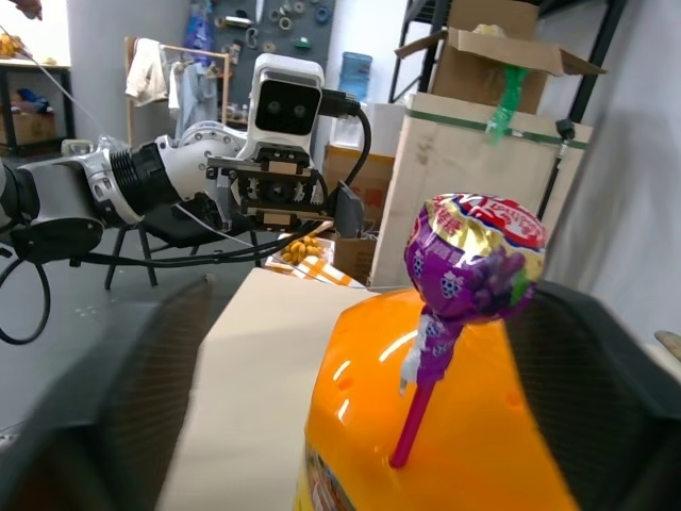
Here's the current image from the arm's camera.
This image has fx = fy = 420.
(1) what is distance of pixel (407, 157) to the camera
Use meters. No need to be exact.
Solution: 1.03 meters or so.
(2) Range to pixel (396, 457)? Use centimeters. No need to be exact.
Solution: About 11 centimeters from the camera.
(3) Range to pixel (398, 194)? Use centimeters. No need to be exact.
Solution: Roughly 108 centimeters from the viewpoint.
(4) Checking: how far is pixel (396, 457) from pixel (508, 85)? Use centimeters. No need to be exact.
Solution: They're about 97 centimeters apart.
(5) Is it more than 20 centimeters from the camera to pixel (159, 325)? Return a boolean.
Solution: False
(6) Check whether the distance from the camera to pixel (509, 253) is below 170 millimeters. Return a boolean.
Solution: True
